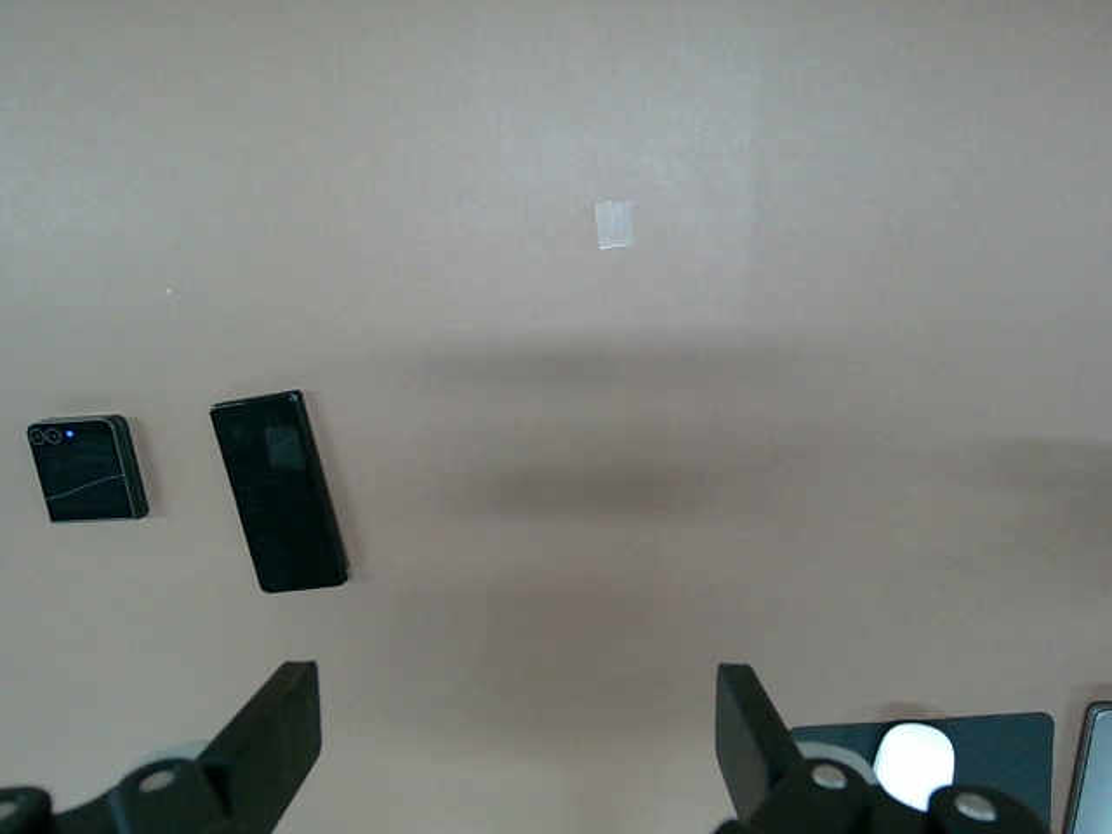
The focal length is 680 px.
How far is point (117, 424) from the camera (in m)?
0.512
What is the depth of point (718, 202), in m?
0.445
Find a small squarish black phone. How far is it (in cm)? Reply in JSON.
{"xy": [89, 471], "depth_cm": 52.0}
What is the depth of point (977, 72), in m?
0.413
